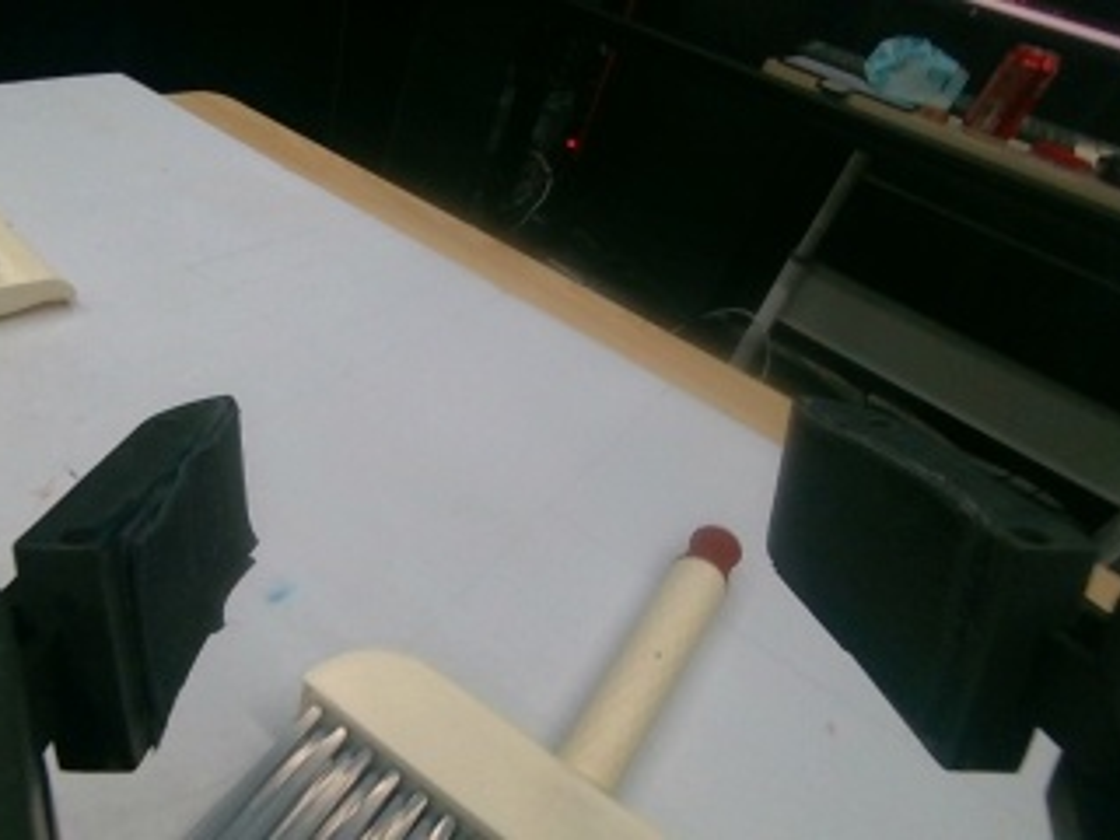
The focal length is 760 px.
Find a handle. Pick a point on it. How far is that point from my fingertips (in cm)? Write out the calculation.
Where the fingertips would meet: at (510, 463), depth ~ 11.2 cm
Handle: at (645, 659), depth ~ 25.9 cm
Ahead = object depth - fingertip depth = 25.9 - 11.2 = 14.7 cm
Right of the fingertips ~ 5.8 cm
Down from the fingertips ~ 7.6 cm
Distance = sqrt(ahead**2 + right**2 + down**2) = sqrt(14.7**2 + 5.8**2 + 7.6**2) = 17.5 cm
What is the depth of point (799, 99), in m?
1.019
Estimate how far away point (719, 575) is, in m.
0.298
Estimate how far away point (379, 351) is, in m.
0.402
